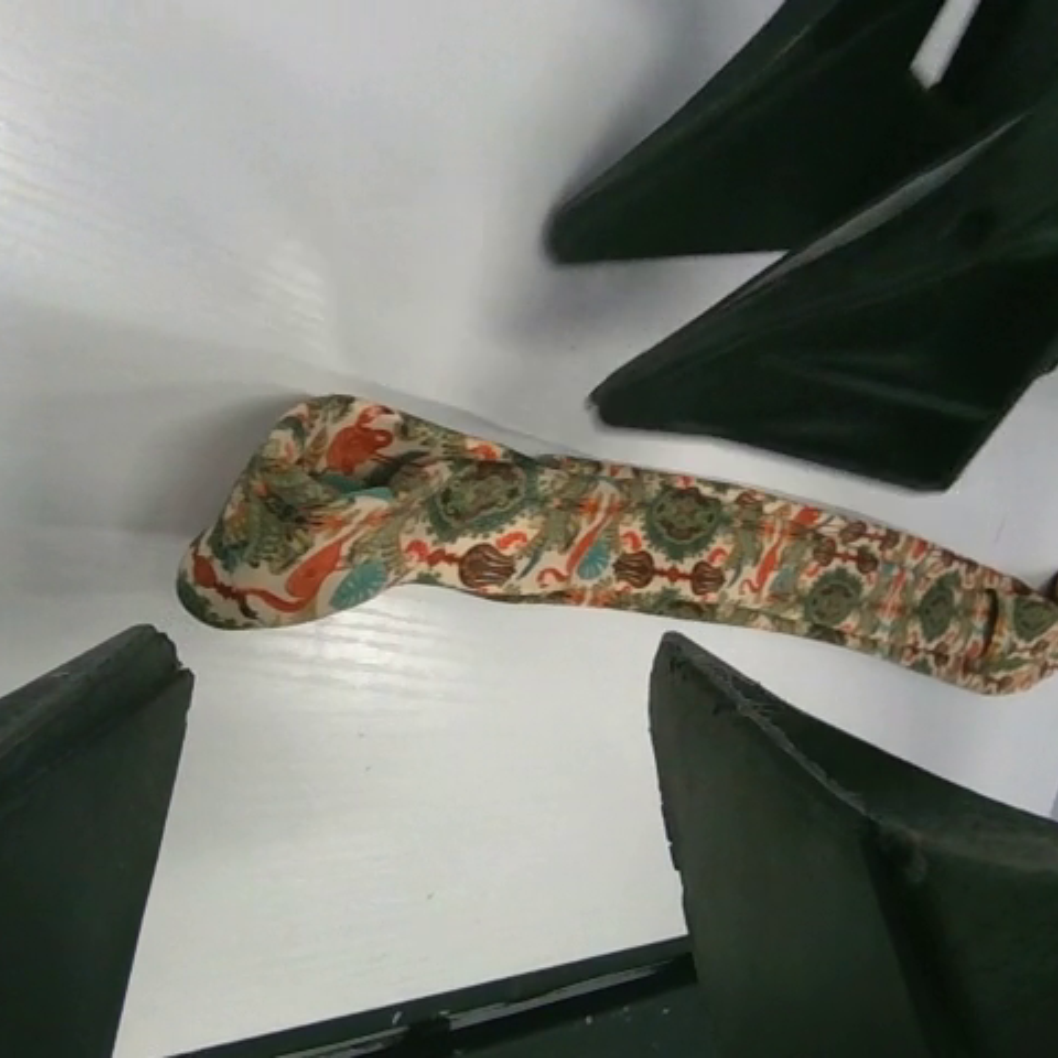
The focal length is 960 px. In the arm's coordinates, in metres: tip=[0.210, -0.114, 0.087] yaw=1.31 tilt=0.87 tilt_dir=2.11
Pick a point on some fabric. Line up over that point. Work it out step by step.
Fabric: pixel (380, 501)
Where the gripper would land: (277, 575)
Error right in the picture: about 0.025 m
Error up in the picture: about 0.010 m
Picture right, in the arm's axes = (cos(yaw), sin(yaw)) = (cos(1.31), sin(1.31)) = (0.258, 0.966)
Picture up, in the arm's axes = (-sin(yaw), cos(yaw)) = (-0.966, 0.258)
Move = error right * picture right + error up * picture up = 0.025 * (0.258, 0.966) + 0.010 * (-0.966, 0.258) = (-0.003, 0.027) m
Target = tip + move = (0.210, -0.114) + (-0.003, 0.027) = (0.207, -0.087) m
Distance to move = sqrt((-0.003)^2 + 0.027^2) = 0.027 m
Lined up to begin with (within 0.02 m)? 0.027 >= 0.02, so no
